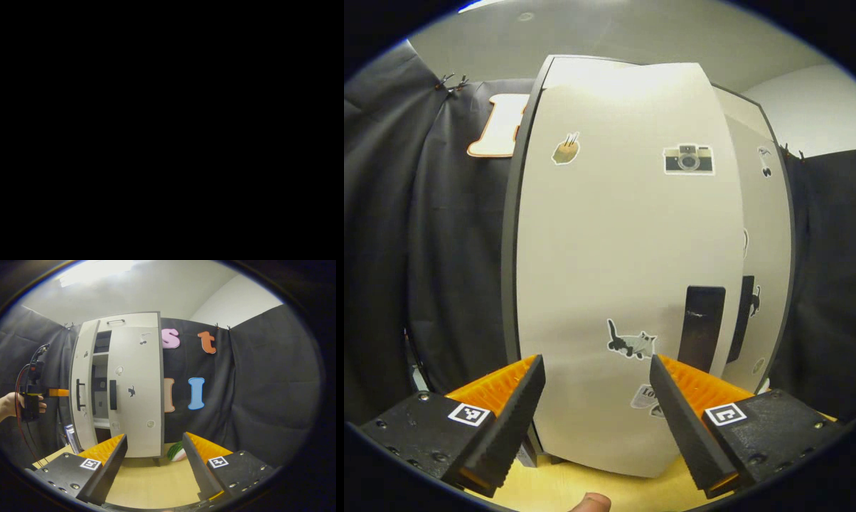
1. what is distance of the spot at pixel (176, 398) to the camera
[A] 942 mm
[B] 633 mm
[A]
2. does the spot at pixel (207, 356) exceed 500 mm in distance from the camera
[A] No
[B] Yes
[B]
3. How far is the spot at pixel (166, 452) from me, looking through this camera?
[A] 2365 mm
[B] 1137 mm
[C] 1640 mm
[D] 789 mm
[D]
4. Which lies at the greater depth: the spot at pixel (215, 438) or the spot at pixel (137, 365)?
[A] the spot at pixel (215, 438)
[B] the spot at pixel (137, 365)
[A]
